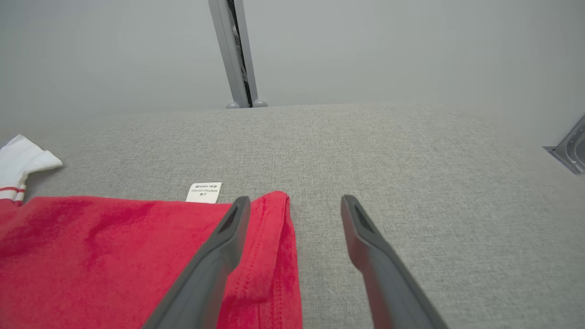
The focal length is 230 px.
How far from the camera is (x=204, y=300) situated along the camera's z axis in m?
0.062

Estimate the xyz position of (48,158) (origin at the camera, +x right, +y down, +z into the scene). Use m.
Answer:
(-0.257, -0.025, 0.226)

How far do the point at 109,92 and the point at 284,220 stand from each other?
0.660 meters

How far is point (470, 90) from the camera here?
0.571 meters

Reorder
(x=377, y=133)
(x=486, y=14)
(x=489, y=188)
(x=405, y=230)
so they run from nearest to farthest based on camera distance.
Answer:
(x=405, y=230)
(x=489, y=188)
(x=377, y=133)
(x=486, y=14)

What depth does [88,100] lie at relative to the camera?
1.878ft

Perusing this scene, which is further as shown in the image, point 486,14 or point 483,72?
point 483,72

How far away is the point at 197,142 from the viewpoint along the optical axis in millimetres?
249

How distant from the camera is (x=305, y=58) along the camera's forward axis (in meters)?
0.528

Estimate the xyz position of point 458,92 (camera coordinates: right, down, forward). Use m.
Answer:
(0.435, -0.236, 0.577)

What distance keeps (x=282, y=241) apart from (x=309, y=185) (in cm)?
6.1

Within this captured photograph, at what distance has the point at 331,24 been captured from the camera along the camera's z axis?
0.478 meters

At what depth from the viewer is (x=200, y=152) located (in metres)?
0.234

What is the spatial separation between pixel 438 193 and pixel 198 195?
202 millimetres

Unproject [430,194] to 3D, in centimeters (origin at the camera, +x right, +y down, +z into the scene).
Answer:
(11.6, 1.0, 18.7)

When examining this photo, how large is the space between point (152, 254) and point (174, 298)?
0.109 meters

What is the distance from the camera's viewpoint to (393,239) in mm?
157

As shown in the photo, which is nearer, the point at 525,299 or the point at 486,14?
the point at 525,299

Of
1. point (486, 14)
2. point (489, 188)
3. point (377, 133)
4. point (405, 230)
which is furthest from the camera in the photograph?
point (486, 14)

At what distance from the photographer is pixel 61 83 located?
53.9 cm

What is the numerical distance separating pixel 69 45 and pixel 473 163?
31.03 inches

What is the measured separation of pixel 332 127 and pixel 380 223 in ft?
0.466

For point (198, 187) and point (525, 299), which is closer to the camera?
point (525, 299)
